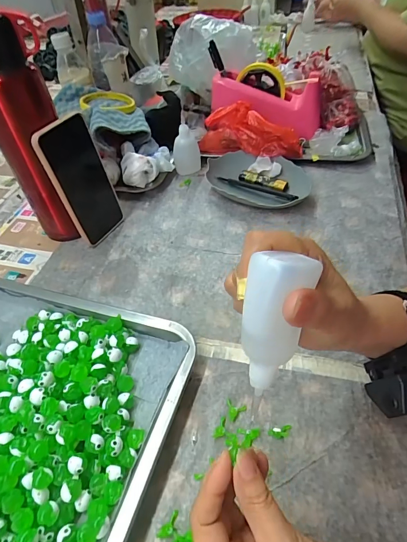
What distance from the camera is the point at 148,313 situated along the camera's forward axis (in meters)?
0.411

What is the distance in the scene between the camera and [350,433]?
11.89 inches

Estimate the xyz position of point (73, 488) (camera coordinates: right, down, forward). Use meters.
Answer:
(-0.101, 0.170, 0.271)

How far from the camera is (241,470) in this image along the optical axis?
0.673ft

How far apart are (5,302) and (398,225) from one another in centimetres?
51.9

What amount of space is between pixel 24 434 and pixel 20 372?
0.189ft

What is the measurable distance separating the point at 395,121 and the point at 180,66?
66.4cm

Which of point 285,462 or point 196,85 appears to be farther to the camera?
point 196,85

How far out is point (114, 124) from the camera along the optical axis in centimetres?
54.2

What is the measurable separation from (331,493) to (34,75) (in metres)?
0.499

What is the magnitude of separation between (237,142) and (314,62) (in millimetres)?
215

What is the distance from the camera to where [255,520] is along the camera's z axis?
0.193 meters

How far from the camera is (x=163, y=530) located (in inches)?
10.42

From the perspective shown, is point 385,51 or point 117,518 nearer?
point 117,518

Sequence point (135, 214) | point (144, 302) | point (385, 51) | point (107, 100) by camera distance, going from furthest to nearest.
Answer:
point (385, 51) → point (107, 100) → point (135, 214) → point (144, 302)

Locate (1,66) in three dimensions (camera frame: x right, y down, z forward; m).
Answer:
(-0.207, -0.209, 0.355)

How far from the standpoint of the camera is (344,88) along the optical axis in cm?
61.8

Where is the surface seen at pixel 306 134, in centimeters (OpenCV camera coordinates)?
(19.5, -25.8, 65.5)

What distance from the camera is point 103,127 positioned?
1.665 ft

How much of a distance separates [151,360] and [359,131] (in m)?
0.537

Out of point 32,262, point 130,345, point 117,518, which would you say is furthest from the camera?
point 32,262

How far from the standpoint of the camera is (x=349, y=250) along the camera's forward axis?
44.6 centimetres

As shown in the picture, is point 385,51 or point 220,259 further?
point 385,51
